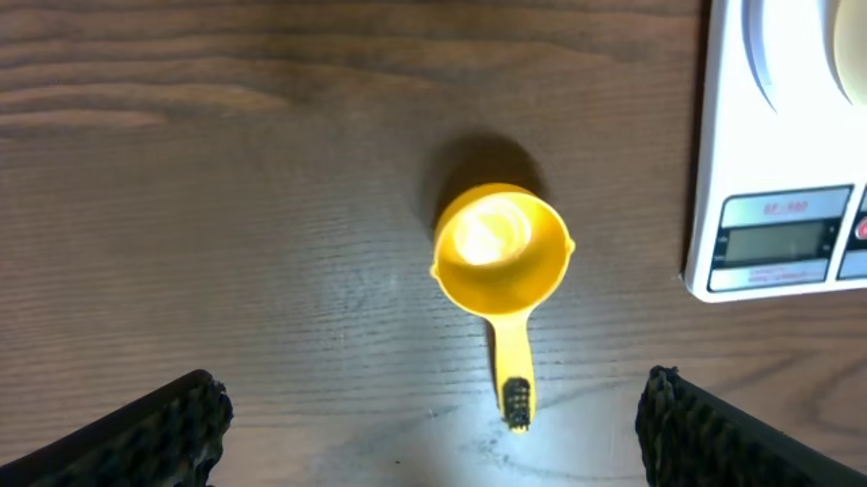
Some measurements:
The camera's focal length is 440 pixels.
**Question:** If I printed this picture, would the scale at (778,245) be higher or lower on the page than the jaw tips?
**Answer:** higher

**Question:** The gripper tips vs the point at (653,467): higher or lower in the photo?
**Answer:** higher

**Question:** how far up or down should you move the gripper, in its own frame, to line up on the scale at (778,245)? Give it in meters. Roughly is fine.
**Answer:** 0.03 meters down

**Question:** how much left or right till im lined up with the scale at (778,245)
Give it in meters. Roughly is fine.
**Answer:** 0.18 meters to the right

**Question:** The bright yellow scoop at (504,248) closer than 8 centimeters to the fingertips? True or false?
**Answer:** false

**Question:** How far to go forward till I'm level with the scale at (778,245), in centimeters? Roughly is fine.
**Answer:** ~14 centimeters

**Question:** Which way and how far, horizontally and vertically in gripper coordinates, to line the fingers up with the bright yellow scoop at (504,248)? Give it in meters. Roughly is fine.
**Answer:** 0.04 meters to the right, 0.04 meters down

